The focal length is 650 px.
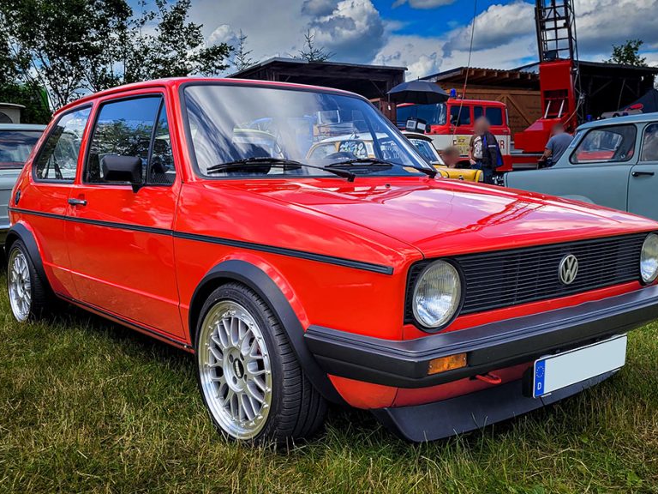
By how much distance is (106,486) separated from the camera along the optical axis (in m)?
2.18

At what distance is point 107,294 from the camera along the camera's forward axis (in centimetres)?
339

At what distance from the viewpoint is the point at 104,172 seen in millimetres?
2905

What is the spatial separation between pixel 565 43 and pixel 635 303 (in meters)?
17.0

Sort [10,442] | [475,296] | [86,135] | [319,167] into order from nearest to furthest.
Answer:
[475,296] < [10,442] < [319,167] < [86,135]

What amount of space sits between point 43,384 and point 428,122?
12.3m

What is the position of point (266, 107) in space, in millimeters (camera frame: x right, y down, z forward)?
(-304, -672, 3114)

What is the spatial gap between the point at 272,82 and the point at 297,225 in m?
1.42

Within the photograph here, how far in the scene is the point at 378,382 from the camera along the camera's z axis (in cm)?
200

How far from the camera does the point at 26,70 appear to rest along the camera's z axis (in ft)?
53.2

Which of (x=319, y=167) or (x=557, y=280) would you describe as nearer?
(x=557, y=280)

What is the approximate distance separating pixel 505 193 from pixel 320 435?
1.36 metres

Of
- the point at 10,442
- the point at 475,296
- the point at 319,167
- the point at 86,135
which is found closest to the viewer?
the point at 475,296

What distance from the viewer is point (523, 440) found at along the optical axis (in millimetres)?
2452

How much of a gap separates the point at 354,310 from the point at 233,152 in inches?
46.1

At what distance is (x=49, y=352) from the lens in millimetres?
3686

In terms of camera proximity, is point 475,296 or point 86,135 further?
point 86,135

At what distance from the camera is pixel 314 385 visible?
2209 millimetres

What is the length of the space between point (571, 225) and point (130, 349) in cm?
260

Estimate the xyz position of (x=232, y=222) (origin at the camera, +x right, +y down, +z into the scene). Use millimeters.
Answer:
(-373, -95, 2499)

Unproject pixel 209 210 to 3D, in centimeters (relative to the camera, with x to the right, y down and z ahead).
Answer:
(-49, -15, 262)

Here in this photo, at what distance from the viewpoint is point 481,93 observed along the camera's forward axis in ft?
69.3

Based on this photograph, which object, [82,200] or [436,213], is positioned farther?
[82,200]
